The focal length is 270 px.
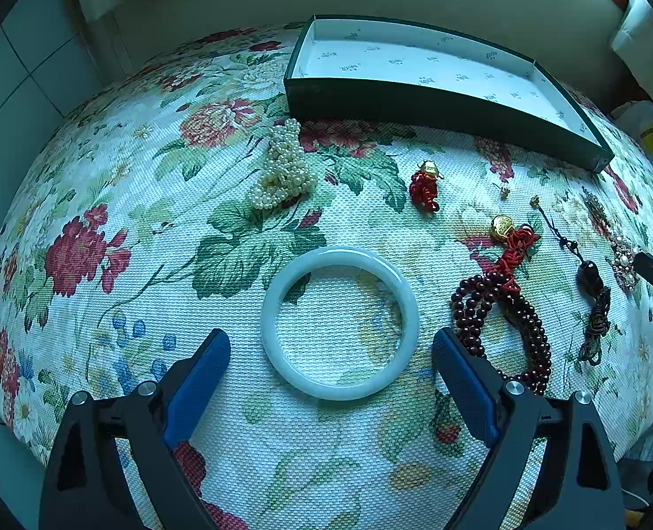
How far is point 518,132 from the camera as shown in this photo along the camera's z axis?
16.1cm

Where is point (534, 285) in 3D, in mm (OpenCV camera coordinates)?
(123, 13, 126)

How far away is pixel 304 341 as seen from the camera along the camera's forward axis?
11.8 centimetres

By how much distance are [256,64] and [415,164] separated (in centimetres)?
21.5

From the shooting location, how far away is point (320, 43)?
25.0cm

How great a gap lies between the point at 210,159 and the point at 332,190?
9.0 centimetres

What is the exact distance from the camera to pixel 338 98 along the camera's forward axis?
0.16 metres

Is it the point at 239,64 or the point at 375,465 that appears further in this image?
the point at 239,64

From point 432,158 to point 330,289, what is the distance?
0.374ft

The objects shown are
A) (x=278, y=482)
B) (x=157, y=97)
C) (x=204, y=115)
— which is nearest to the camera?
(x=278, y=482)

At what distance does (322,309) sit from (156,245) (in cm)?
10.6

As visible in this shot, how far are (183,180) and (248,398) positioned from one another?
0.464 feet

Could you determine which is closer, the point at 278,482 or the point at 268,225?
the point at 278,482

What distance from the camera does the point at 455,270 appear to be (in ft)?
0.43

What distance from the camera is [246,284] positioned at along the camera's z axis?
0.13 meters

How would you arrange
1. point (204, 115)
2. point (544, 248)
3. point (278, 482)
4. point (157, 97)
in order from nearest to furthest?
point (278, 482)
point (544, 248)
point (204, 115)
point (157, 97)

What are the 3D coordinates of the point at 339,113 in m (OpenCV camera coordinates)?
(0.009, -0.109, 0.174)

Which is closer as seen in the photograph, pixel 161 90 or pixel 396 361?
pixel 396 361

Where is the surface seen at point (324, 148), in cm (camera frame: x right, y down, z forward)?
(-0.2, -7.7, 16.7)

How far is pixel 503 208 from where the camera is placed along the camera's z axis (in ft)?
0.48

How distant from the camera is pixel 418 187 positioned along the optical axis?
5.54 inches

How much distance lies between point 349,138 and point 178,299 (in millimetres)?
147

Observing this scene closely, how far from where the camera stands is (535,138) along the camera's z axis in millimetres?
161
